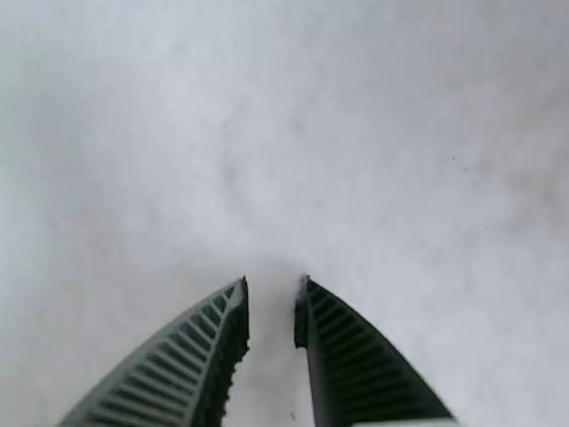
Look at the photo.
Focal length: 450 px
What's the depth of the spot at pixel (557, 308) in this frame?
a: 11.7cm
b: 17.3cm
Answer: a
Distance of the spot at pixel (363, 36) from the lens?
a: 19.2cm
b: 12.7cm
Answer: b
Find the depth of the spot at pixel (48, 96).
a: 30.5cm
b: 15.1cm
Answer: b
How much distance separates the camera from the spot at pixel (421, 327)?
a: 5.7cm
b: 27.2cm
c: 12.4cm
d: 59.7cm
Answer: c
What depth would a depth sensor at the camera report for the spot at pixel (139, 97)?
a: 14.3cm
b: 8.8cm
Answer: a
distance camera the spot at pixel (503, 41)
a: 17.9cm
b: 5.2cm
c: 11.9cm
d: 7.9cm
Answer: c
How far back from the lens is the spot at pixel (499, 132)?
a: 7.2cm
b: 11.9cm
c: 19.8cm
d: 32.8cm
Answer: b
